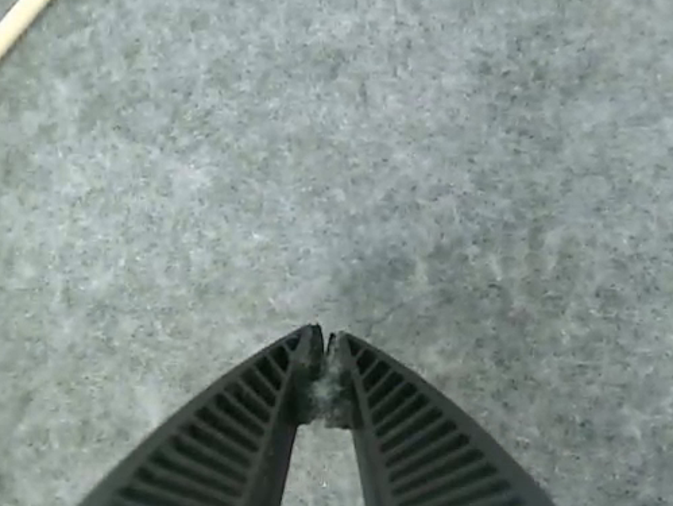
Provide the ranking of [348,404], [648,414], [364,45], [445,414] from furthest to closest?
[364,45]
[648,414]
[348,404]
[445,414]

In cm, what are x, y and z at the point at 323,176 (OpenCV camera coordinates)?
(-0.4, -2.1, 16.8)

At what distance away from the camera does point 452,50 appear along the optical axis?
0.171 m

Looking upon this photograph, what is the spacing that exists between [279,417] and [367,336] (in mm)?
54

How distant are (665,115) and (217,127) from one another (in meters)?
0.124

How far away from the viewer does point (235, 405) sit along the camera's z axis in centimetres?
10.8

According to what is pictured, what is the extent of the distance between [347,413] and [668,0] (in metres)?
0.146

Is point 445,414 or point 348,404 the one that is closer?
point 445,414

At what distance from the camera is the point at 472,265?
160mm

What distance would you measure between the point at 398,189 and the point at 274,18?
0.063 metres

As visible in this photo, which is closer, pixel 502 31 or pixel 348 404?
pixel 348 404

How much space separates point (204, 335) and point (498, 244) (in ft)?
0.268

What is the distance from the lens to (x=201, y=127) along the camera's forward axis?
175mm

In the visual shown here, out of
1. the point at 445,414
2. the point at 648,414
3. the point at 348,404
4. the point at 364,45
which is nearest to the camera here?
the point at 445,414

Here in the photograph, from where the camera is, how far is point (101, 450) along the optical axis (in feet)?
0.527

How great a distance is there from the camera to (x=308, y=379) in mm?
123

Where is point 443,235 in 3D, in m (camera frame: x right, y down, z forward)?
(0.029, -0.005, 0.162)

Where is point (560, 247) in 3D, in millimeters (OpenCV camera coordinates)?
(60, -1, 158)

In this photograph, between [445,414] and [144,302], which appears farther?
[144,302]

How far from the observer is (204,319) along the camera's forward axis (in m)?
0.164

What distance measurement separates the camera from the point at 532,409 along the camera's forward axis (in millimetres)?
152

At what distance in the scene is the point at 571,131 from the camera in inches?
6.44

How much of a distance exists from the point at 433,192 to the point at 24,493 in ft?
0.430
